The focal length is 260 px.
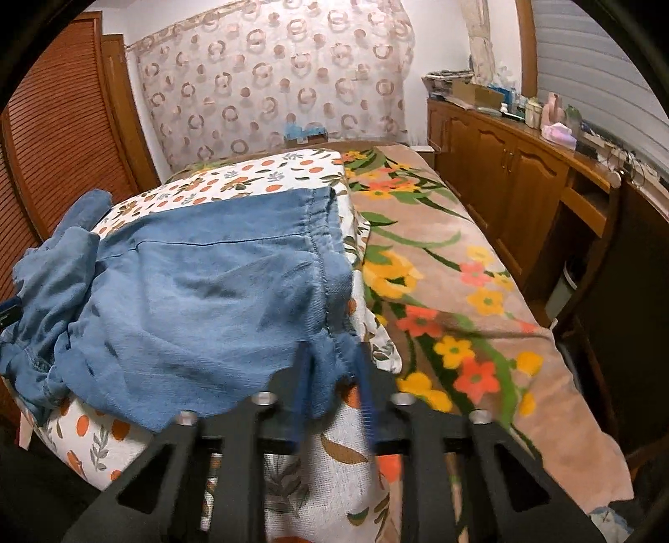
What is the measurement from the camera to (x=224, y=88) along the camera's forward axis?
1.53 meters

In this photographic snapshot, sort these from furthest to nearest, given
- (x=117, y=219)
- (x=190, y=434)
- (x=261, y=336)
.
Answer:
(x=117, y=219), (x=261, y=336), (x=190, y=434)

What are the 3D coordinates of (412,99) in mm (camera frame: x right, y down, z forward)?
(706, -1586, 1674)

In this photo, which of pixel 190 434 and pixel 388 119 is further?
pixel 388 119

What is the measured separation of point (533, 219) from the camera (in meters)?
0.89

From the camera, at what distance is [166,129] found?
1.69m

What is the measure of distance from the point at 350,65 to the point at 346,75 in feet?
0.31

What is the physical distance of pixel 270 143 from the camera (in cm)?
192.4

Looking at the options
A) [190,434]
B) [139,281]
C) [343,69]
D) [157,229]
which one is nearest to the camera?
[190,434]

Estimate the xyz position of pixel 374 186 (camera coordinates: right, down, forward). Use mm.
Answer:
(167, -373, 885)

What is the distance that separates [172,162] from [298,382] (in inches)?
104.09

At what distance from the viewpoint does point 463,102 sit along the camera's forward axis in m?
1.22

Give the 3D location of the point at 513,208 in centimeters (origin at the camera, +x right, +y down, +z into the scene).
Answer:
(93.7, -41.0, 102.7)

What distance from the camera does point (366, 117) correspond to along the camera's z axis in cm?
179.7

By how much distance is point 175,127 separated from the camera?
1693 mm

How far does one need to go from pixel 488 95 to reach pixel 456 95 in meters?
0.28

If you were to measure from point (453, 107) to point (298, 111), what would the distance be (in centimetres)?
120.2

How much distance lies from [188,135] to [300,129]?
101.1cm

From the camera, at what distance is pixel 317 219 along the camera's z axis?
23.3 cm

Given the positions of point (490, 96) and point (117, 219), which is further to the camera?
point (490, 96)

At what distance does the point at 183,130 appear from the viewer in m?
1.73

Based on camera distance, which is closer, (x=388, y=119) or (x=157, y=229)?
(x=157, y=229)

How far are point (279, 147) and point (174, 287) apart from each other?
2.15 metres
